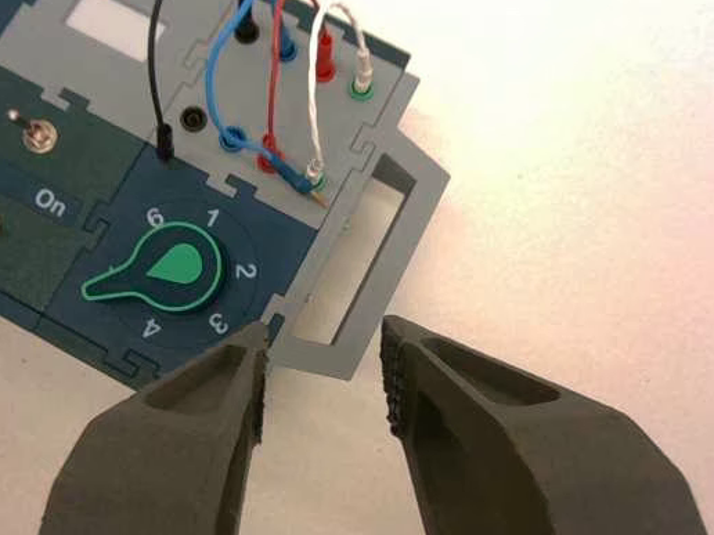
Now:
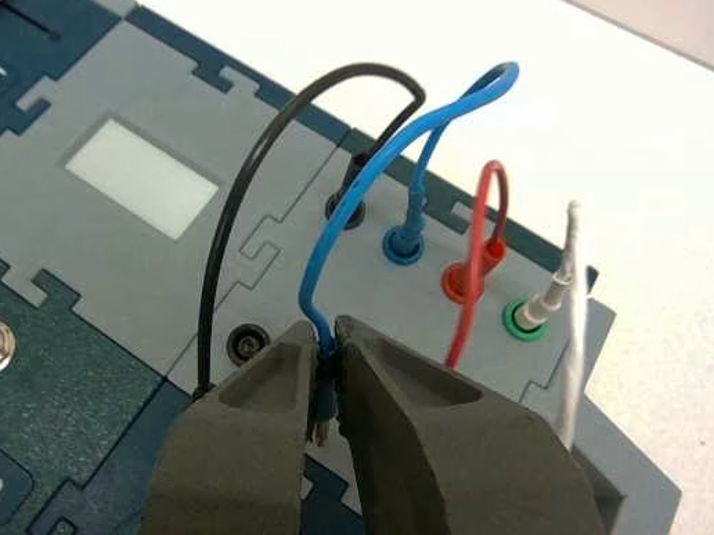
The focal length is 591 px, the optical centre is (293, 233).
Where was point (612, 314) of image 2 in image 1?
[417, 79]
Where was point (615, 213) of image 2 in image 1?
[469, 23]
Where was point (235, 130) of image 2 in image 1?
out of view
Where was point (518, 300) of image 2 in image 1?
[353, 74]
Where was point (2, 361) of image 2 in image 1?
[50, 143]
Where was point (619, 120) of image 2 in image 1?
out of view
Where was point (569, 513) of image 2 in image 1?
on the gripper
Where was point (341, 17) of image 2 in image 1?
out of view
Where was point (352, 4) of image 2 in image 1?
out of view
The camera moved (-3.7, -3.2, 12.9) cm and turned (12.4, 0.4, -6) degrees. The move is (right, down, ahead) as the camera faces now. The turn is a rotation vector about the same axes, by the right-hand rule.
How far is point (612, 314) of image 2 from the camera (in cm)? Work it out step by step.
In image 1: (417, 79)
Lens distortion: small
Without the rotation = (417, 79) rotated by (-12.4, -0.4, 6) degrees = (417, 223)
Disparity in x = 417 - 612 = -195 px
Pixels from centre = 417 - 293 = 124 px
Depth = (focal length × move right - pixels from centre × move ahead) / disparity = (591 × (-3.7) - 124 × 12.9) / (-195) = (-2186.7 - 1599.6) / (-195) = -3786.3 / (-195) = 19.4 cm
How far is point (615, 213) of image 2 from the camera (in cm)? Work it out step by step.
In image 1: (469, 23)
Lens distortion: small
Without the rotation = (469, 23) rotated by (-12.4, -0.4, 6) degrees = (470, 177)
Disparity in x = 470 - 615 = -145 px
Pixels from centre = 470 - 293 = 177 px
Depth = (focal length × move right - pixels from centre × move ahead) / disparity = (591 × (-3.7) - 177 × 12.9) / (-145) = (-2186.7 - 2283.3) / (-145) = -4470 / (-145) = 30.8 cm
